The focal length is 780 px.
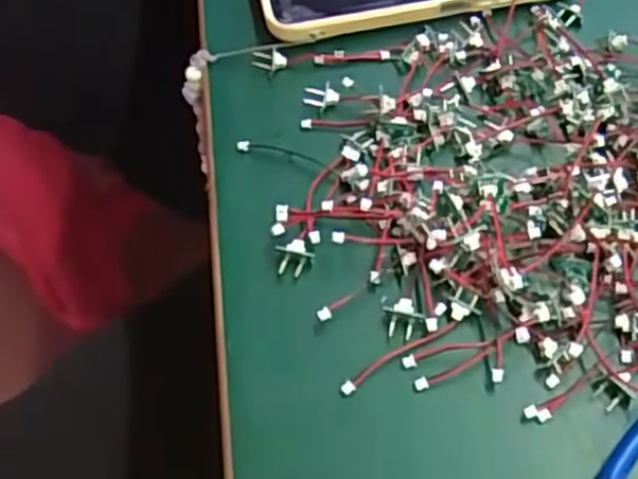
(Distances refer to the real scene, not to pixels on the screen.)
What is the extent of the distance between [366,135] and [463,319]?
0.332 feet

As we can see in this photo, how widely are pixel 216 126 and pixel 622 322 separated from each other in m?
0.206

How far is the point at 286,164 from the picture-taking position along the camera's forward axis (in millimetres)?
361

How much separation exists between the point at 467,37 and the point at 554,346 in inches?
6.67

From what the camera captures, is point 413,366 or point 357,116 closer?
point 413,366

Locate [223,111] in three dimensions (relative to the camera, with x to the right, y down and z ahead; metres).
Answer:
(-0.046, -0.063, 0.386)

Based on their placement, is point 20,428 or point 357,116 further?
point 20,428

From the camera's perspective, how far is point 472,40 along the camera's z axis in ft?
1.269

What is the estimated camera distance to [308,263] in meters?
0.333

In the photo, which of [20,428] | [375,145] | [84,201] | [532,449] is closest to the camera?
[532,449]

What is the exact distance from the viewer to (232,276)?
1.110 ft

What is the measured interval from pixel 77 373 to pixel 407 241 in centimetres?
26.8

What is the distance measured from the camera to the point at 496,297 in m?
0.309

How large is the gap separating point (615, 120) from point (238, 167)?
174mm

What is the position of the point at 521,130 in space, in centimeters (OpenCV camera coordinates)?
(9.6, -5.1, 35.9)

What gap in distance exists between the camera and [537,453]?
0.298m

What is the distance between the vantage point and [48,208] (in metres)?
0.993

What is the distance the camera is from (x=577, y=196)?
324 mm

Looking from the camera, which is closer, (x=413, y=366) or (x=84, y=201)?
(x=413, y=366)

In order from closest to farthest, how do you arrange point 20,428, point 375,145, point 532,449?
point 532,449
point 375,145
point 20,428

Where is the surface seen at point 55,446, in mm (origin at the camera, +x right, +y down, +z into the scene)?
(-148, 117, 470)

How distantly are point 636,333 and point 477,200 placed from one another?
83mm

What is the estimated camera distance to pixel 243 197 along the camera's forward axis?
1.174 ft
